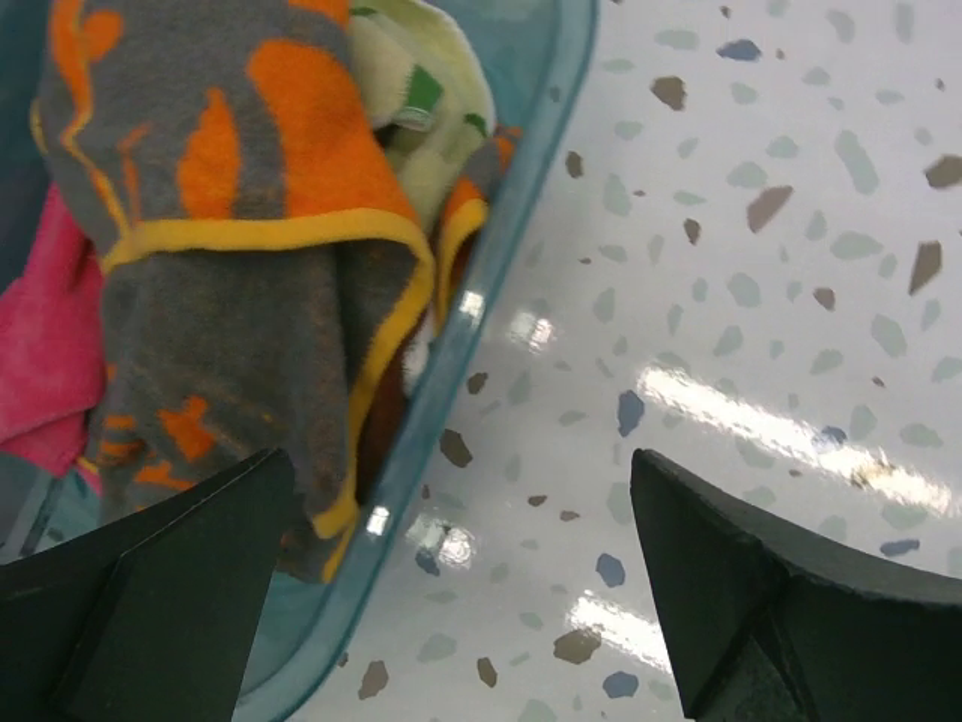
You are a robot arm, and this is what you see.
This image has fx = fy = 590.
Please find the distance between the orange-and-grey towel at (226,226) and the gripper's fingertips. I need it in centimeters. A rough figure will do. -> 10 cm
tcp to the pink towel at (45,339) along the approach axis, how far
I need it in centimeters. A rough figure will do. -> 11 cm
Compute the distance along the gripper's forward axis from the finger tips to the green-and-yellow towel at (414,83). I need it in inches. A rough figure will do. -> 6 in
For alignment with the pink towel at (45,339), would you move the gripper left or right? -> Left
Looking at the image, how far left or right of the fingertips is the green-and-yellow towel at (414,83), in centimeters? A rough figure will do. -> 2 cm left
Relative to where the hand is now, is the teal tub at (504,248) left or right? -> Right
